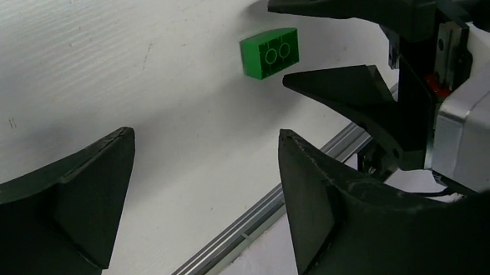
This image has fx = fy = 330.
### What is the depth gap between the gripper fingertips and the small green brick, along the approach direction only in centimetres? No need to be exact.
13 centimetres.

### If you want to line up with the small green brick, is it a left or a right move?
Right.

